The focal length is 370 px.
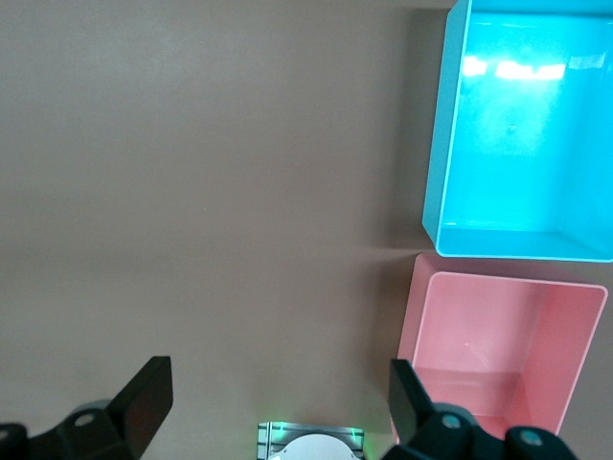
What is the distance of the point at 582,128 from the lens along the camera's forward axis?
505 mm

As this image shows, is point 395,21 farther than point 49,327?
No

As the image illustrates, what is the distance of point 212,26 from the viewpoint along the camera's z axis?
0.47 metres

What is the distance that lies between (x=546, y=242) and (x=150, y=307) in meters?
0.59

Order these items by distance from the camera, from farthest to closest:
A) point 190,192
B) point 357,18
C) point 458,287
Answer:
point 458,287, point 190,192, point 357,18

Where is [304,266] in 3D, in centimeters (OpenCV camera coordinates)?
(-0.7, 5.3, 56.0)

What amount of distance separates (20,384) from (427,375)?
0.69m

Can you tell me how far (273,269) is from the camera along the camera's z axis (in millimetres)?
562

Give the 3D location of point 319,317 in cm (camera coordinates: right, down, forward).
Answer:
(1.7, 13.6, 58.5)

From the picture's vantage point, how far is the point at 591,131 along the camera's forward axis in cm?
50.0

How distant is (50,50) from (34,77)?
4.3 cm

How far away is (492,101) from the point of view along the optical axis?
497mm

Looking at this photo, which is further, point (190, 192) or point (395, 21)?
point (190, 192)

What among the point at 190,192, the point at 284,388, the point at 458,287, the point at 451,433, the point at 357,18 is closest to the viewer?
the point at 451,433

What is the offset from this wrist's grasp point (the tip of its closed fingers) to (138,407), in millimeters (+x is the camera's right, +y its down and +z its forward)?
(-45, -2, -44)

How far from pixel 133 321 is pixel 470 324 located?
1.759 ft

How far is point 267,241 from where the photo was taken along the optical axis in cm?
54.9

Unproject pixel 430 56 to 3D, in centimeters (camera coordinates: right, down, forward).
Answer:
(15.8, -22.8, 47.9)

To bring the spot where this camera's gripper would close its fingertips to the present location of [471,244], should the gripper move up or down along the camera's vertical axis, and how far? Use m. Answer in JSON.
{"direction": "up", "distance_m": 0.042}

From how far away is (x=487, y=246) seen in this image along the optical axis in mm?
480

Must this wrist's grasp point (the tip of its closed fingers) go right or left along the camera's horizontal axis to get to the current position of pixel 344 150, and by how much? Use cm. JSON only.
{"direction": "right", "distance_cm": 6.0}

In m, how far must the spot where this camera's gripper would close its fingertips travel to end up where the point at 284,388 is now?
0.50

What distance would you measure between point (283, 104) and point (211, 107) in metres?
0.10

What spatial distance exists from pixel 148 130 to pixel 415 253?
417mm

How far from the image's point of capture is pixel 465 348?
0.60m

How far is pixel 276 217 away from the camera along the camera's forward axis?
539 millimetres

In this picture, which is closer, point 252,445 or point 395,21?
point 395,21
